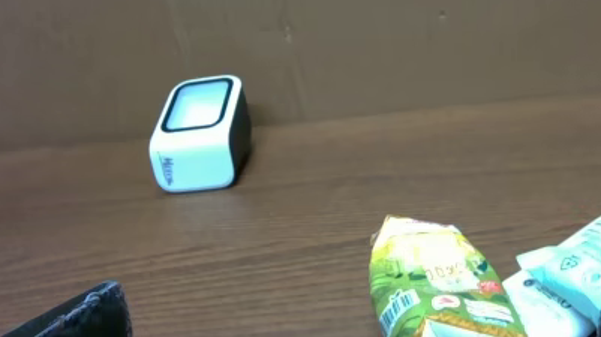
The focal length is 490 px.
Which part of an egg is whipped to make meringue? The egg white
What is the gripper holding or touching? Nothing that can be seen
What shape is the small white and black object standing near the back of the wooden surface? A cube with rounded edges
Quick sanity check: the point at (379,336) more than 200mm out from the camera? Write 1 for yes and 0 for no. 1
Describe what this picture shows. A small white and black box-shaped object, a green and yellow food package and some pale blue and white packets are on a dark brown wooden surface, with a dark object at the lower left edge.
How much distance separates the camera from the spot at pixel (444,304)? ~240mm
